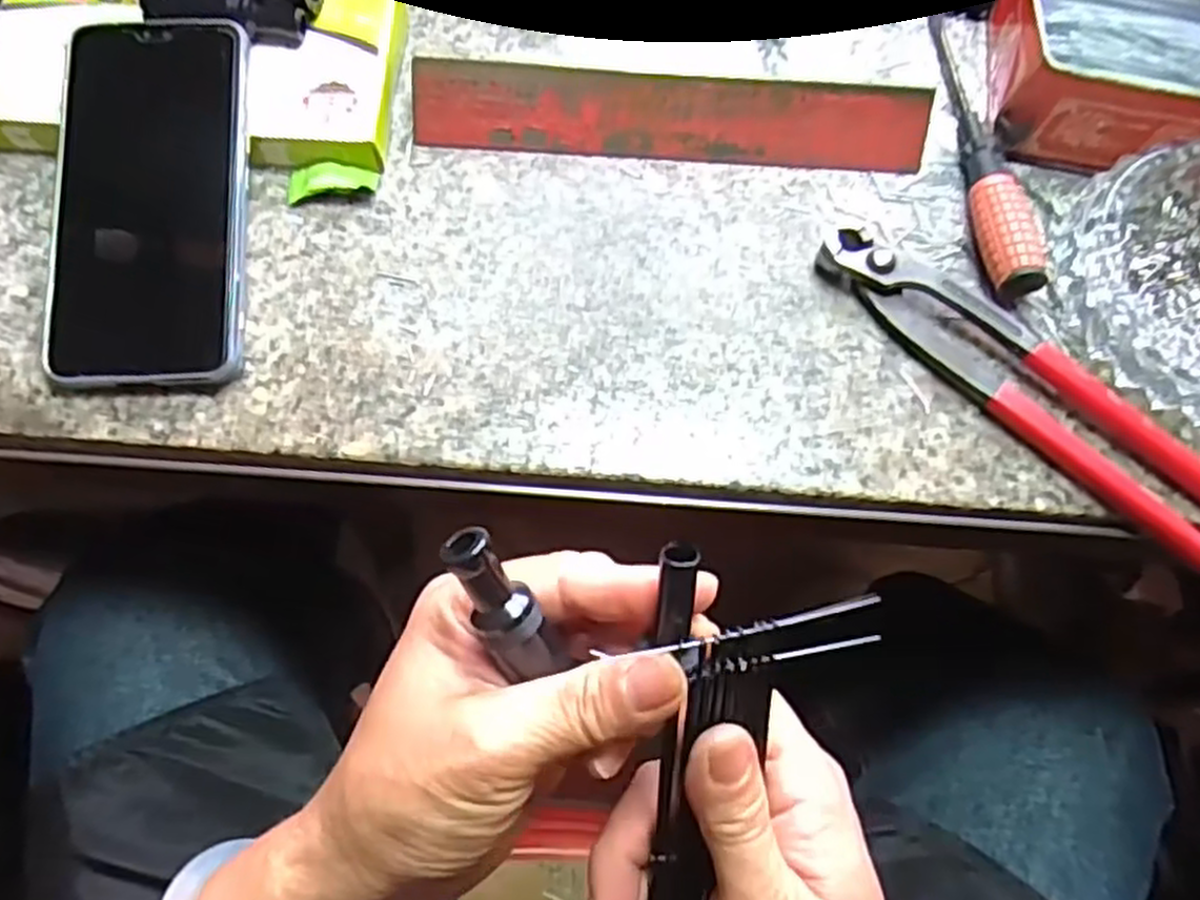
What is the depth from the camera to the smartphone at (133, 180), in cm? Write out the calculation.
Edges: (152, 20), (143, 385)
Physical span parallel to the image plane ~ 15.0 cm
Span in the image = sqrt((152 - 143)**2 + (385 - 20)**2) = 365 px
Focal length ~ 810 px
Depth = focal length * physical span / span in the image = 810 * 15.0 / 365 = 33.3 cm
